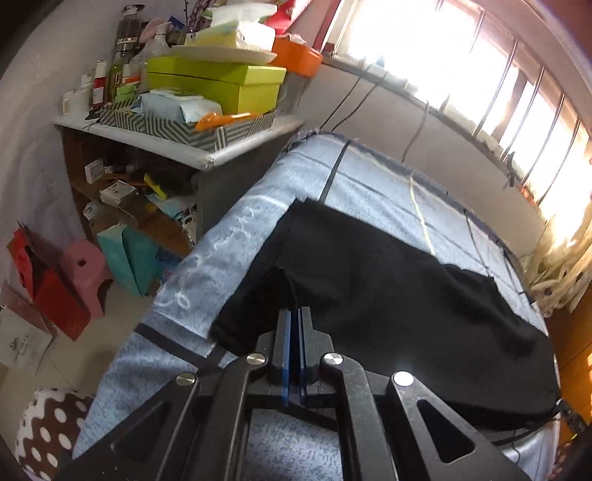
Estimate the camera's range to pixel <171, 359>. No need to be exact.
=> 4 inches.
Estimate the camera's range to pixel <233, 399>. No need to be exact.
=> 2 inches.
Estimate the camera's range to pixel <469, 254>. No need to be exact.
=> 12 inches.
